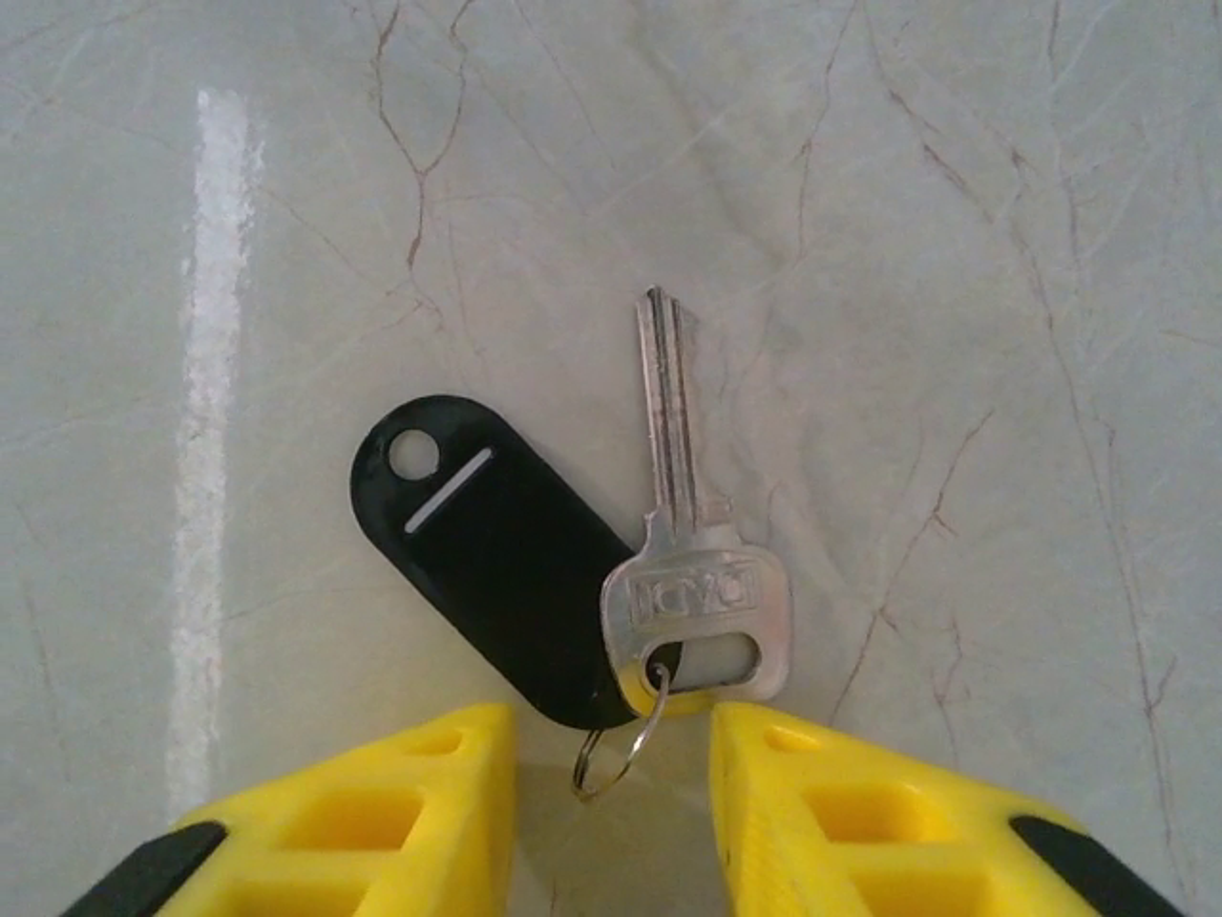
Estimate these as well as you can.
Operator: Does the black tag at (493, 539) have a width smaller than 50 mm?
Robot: yep
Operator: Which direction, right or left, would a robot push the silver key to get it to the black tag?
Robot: left
